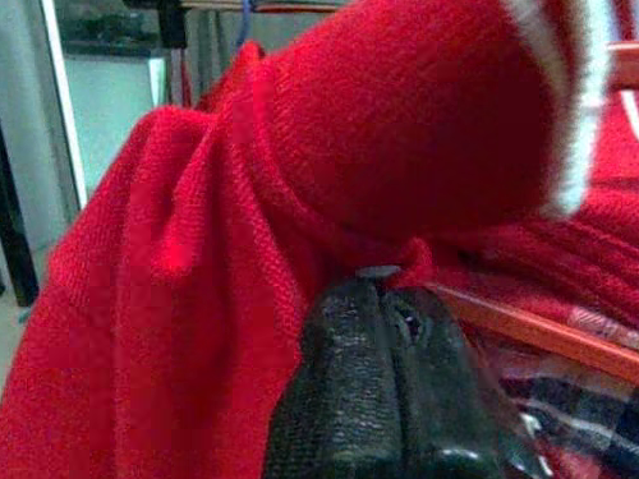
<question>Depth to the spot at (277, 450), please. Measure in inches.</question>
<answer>2.3 in</answer>
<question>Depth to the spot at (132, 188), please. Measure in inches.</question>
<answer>3.8 in</answer>
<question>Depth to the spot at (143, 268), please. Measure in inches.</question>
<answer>3.8 in</answer>
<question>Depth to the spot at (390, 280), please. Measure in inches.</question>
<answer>3.5 in</answer>
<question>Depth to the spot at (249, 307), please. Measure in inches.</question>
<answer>3.9 in</answer>
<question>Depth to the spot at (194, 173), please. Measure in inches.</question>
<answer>3.7 in</answer>
